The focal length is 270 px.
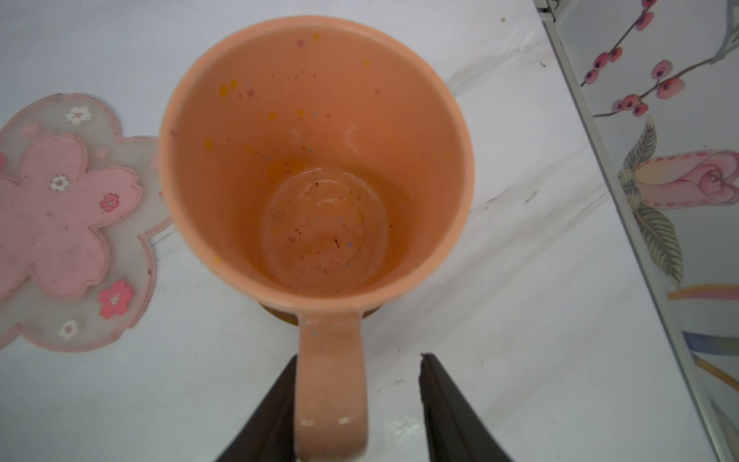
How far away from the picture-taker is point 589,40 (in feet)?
0.991

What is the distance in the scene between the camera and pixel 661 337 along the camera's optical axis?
192 mm

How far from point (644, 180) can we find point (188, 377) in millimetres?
402

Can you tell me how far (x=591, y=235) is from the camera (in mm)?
205

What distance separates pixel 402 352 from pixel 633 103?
32.2 cm

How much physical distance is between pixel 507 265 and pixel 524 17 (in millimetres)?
240

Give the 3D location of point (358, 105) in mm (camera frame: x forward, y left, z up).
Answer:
(113, 5, 51)

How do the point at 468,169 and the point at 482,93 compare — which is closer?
the point at 468,169

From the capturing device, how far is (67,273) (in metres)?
0.142

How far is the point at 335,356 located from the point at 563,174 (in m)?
0.231

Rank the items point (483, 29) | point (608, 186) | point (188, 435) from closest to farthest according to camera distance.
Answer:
point (188, 435)
point (608, 186)
point (483, 29)

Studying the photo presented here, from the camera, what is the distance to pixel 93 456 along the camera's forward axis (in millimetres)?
128

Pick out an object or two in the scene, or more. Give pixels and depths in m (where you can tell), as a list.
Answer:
- orange mug (315, 167)
- pink flower coaster (59, 217): 0.148 m
- brown coaster (280, 316)

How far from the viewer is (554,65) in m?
0.249

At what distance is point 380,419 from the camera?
151 millimetres

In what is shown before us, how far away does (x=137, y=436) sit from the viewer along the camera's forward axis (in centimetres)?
13.2

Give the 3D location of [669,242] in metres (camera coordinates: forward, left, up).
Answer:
(0.253, -0.273, -0.009)

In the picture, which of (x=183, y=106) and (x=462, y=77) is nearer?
(x=183, y=106)
